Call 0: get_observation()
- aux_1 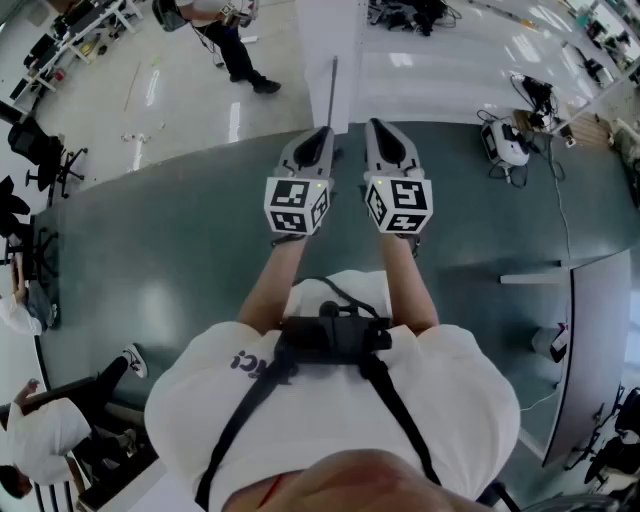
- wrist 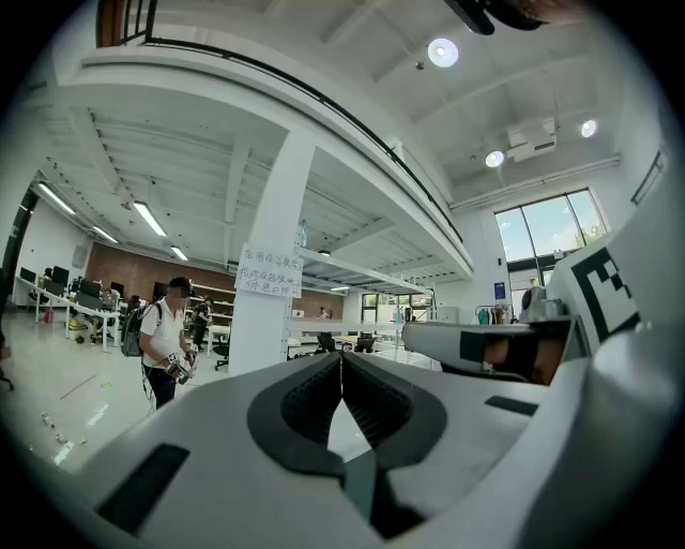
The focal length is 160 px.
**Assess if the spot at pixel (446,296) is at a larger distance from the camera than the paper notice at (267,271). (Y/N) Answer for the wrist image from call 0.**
Y.

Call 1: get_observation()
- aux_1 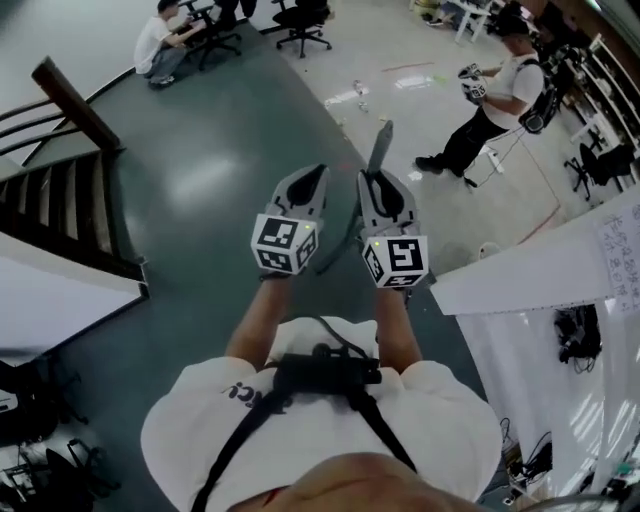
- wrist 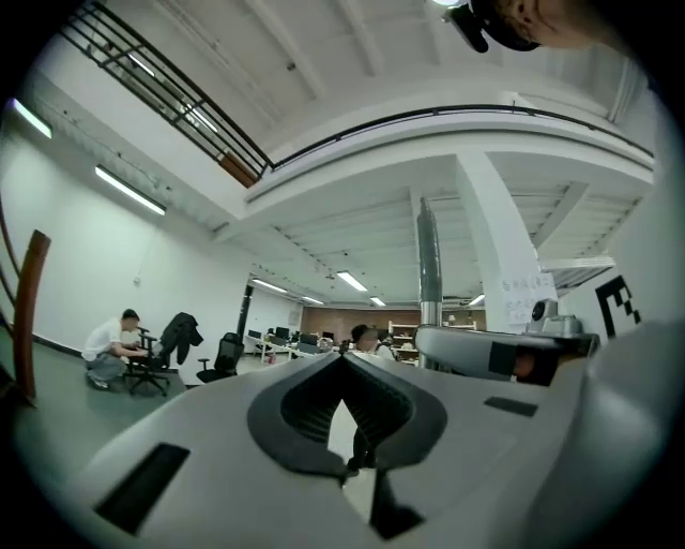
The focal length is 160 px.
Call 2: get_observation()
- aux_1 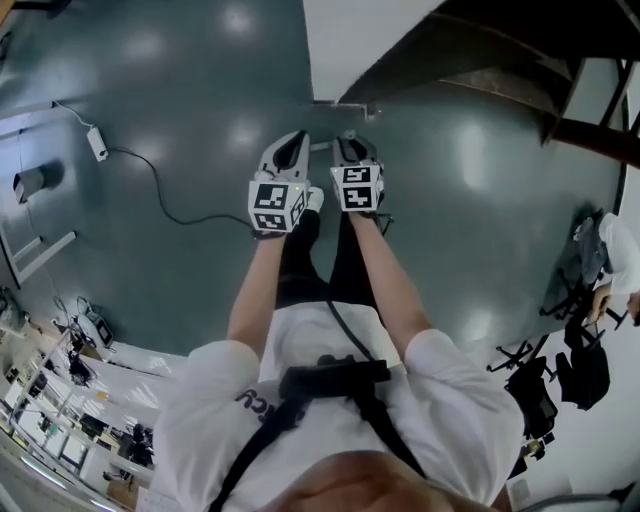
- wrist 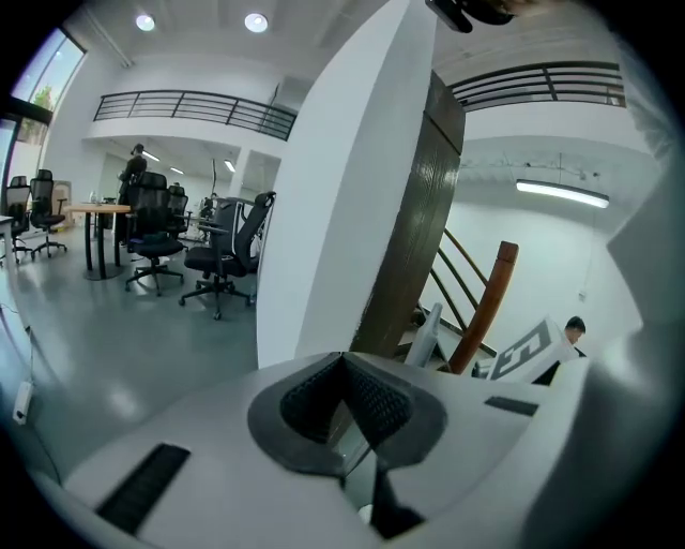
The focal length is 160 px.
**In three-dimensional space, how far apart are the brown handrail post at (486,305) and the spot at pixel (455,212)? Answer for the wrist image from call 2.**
About 2.31 m.

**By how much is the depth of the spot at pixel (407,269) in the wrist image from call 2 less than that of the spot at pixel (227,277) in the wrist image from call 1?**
2.53 m.

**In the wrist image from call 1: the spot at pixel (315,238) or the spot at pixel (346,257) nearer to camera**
The spot at pixel (315,238).

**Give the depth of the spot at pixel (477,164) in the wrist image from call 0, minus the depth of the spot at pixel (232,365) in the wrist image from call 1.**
1.29 m.

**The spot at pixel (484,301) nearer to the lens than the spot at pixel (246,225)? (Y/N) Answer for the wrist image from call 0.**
N.

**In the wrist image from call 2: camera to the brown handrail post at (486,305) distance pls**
About 1.02 m.

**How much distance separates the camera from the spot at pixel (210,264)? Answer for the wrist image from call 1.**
About 2.49 m.

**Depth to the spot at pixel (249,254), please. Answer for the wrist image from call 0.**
About 0.65 m.

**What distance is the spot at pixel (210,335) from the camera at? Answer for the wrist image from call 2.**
About 1.01 m.

